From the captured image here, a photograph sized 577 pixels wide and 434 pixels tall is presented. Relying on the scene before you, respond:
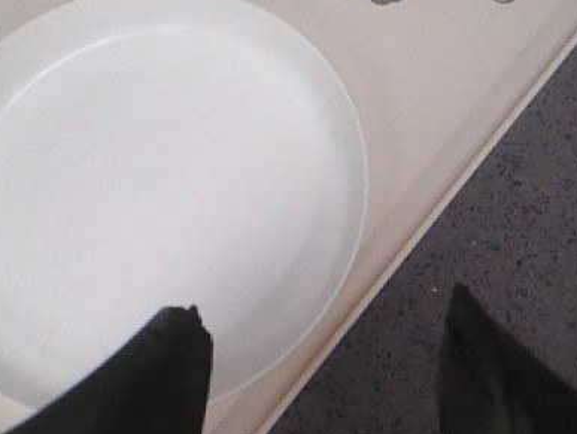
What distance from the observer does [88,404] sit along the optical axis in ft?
0.283

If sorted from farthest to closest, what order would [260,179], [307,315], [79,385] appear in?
[260,179]
[307,315]
[79,385]

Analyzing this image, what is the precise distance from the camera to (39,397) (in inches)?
10.99

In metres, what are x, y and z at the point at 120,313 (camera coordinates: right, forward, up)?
(-0.066, 0.293, -0.038)

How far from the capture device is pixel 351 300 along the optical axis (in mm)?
284

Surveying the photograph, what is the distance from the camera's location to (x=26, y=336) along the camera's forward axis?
295 mm

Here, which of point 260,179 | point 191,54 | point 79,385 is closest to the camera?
point 79,385

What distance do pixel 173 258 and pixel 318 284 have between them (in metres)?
0.061

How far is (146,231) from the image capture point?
0.303 m

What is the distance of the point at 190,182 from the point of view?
1.009 feet

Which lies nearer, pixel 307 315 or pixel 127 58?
pixel 307 315

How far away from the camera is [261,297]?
0.288 m

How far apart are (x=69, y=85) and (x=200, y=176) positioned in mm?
75

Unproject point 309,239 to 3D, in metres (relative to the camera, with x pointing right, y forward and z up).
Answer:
(0.008, 0.292, -0.009)

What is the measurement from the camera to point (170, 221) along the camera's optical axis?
30.3 cm

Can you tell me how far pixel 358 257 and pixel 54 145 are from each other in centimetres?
14.0

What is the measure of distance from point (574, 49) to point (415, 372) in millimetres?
155

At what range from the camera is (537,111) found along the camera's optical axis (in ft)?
0.994

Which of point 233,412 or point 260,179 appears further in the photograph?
point 260,179

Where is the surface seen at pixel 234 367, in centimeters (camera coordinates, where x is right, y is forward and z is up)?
(-2.0, 27.5, -5.6)

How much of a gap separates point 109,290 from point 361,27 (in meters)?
0.156

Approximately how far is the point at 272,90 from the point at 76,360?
0.135 metres
